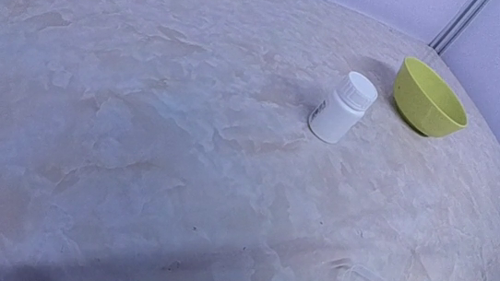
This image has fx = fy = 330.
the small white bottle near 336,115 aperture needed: 3.0 centimeters
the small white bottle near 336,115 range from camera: 24.2 centimeters
